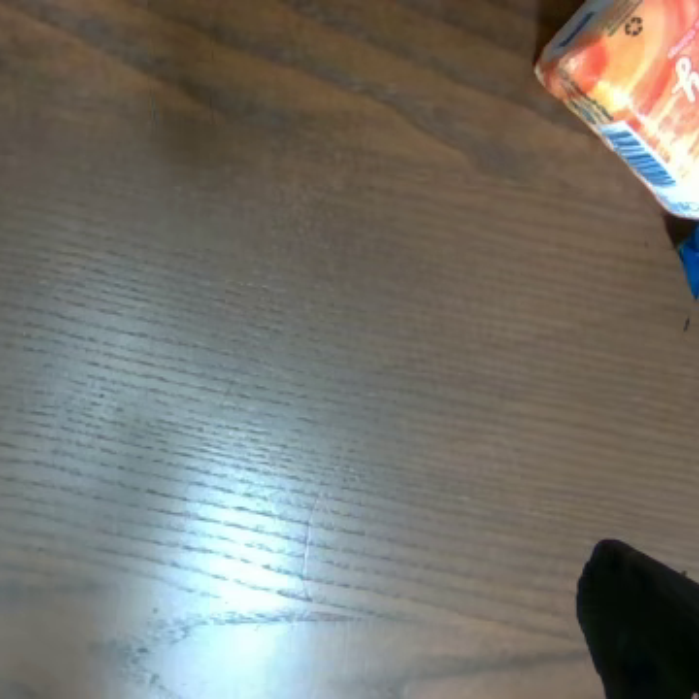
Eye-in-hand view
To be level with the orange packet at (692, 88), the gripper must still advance 12 centimetres.
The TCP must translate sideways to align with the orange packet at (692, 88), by 12 centimetres right.
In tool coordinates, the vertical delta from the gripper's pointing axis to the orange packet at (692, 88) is 6 centimetres up.
